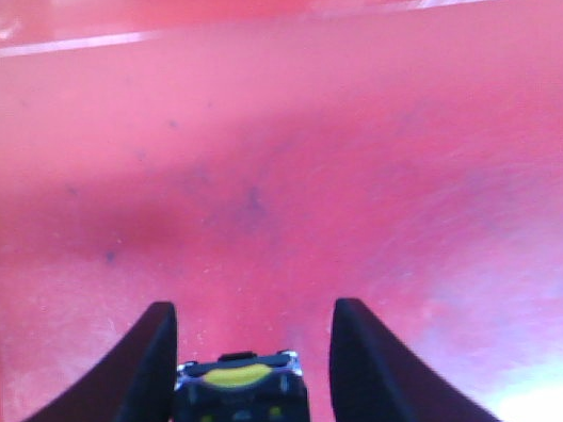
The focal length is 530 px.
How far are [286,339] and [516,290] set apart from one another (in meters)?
0.09

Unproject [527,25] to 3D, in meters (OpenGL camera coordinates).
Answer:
(0.093, 0.071, -0.205)

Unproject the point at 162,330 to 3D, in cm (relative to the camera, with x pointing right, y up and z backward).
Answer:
(-2.3, -2.3, -9.9)

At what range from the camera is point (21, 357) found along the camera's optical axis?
0.17 m

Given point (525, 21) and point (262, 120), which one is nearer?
point (262, 120)

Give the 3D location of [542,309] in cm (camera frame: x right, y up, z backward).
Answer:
(9.4, -3.6, -19.7)

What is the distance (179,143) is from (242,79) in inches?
1.25

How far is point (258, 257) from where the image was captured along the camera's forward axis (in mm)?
180

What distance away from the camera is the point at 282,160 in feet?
0.61

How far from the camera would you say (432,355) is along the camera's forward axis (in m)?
0.19

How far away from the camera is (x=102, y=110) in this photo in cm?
17.5

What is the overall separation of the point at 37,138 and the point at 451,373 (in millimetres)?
163

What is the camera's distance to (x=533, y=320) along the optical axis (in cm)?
19.6

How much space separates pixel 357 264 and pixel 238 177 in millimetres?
52

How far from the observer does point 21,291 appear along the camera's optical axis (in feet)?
0.55

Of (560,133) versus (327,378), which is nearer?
(327,378)

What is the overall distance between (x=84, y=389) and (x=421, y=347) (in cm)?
13.7

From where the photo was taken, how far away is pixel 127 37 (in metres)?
0.18

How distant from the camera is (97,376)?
0.08 m
